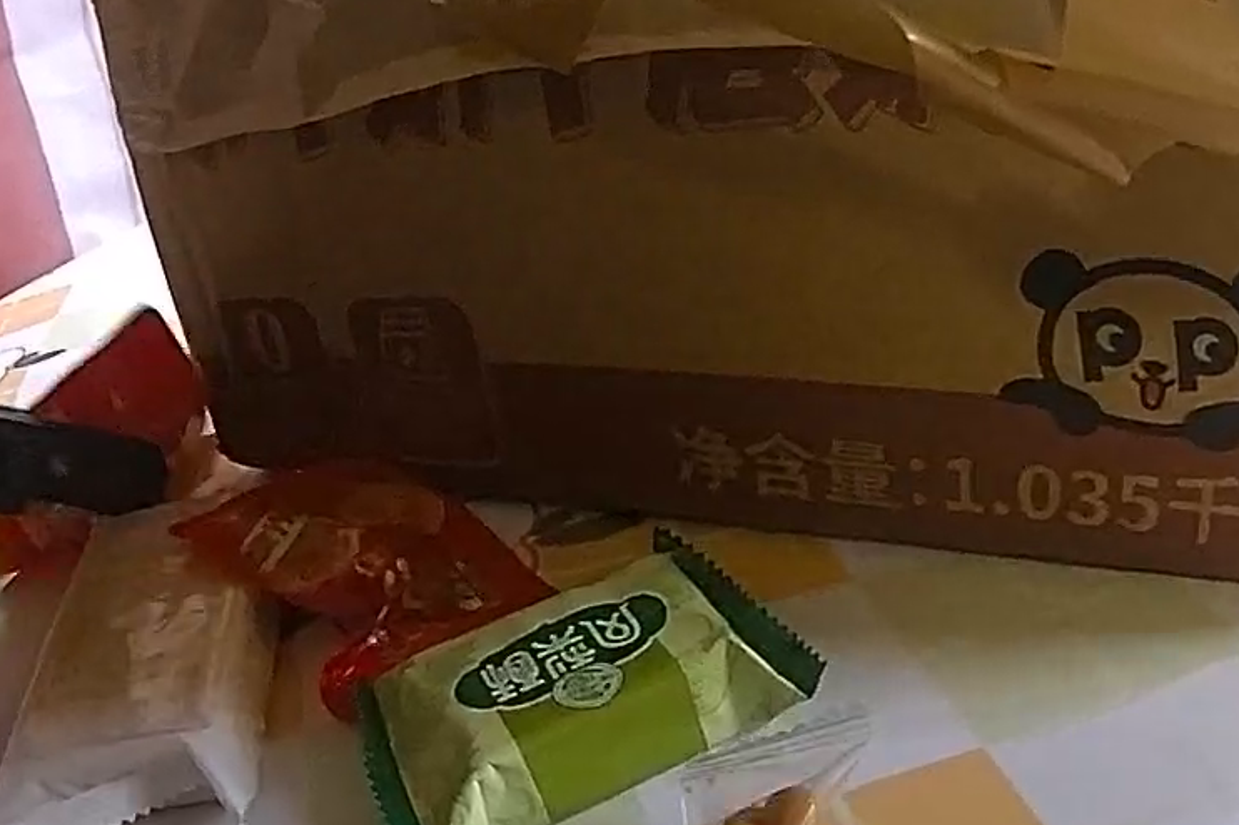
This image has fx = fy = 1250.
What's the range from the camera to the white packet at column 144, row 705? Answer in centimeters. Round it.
21 cm.
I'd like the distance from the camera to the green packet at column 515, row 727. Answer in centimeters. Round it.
20 cm.
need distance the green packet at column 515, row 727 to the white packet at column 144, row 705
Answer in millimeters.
72 mm.
